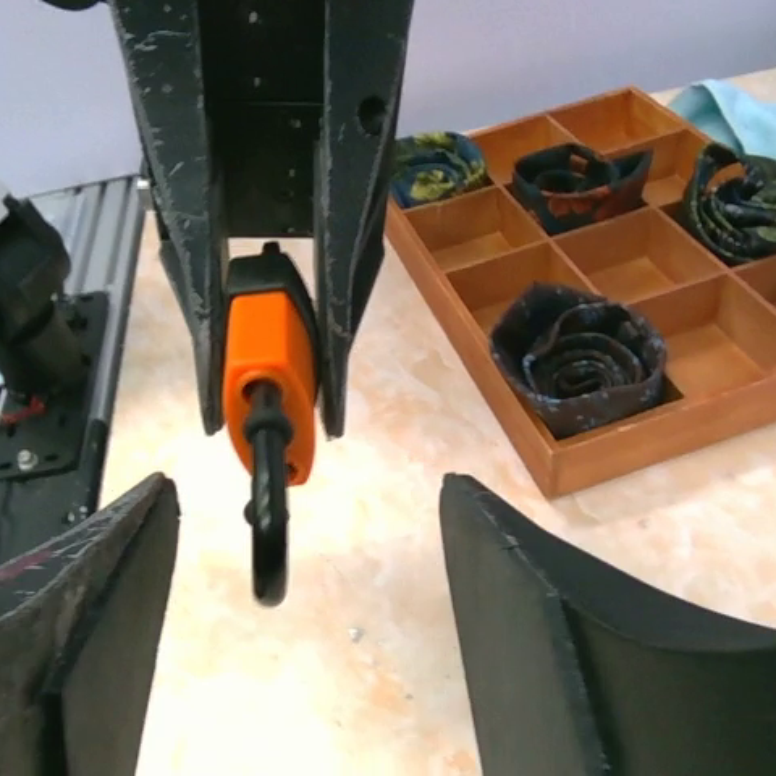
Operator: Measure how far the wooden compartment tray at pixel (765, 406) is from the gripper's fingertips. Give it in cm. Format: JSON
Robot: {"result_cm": 37.0}
